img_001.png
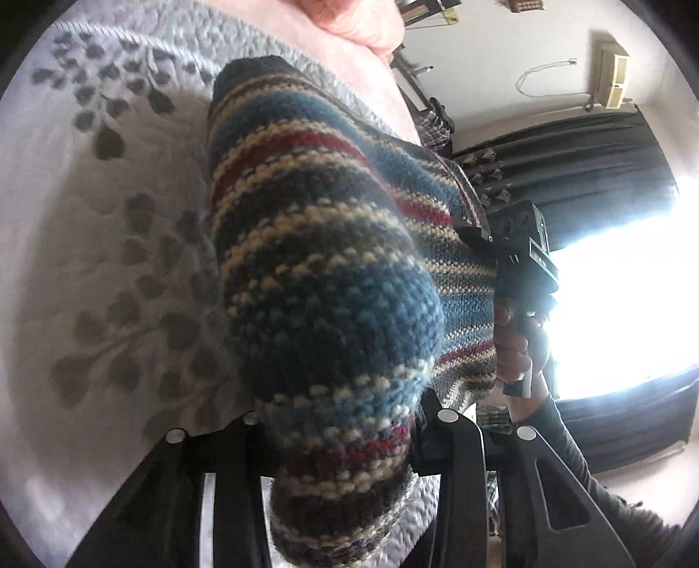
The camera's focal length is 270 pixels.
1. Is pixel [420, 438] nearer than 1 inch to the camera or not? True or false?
False.
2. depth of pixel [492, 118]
73.5 inches.
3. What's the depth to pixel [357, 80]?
17.0 inches.
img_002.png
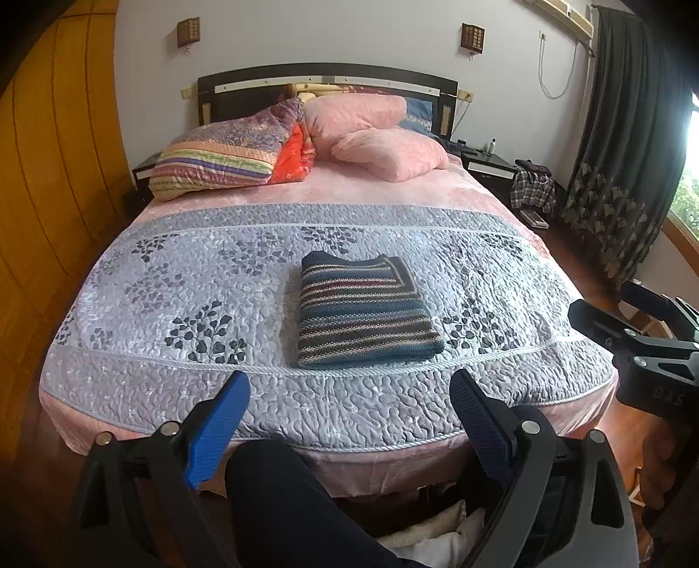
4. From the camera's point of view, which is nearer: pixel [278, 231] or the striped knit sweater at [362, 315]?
The striped knit sweater at [362, 315].
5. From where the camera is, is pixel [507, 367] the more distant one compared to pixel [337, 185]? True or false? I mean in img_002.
False.
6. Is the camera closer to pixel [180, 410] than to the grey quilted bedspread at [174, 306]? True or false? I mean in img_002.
True.
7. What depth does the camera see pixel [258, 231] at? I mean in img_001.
2.7 inches.
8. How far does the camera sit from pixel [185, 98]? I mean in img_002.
53.6 inches.
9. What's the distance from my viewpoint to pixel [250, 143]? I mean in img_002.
33.7 inches.
